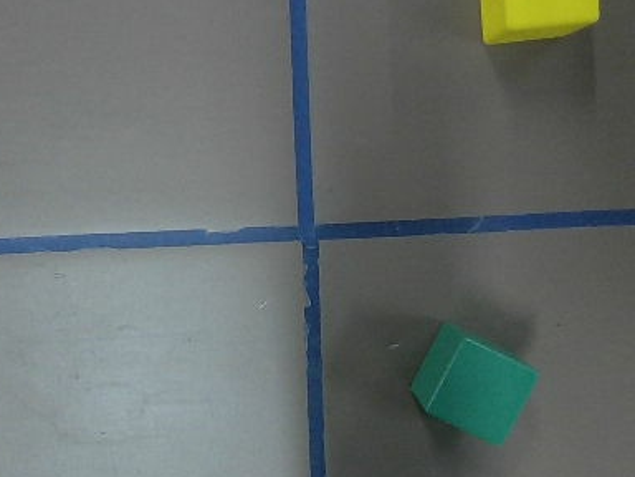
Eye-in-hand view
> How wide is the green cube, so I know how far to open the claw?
6.3 cm
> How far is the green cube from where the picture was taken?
43.8 cm
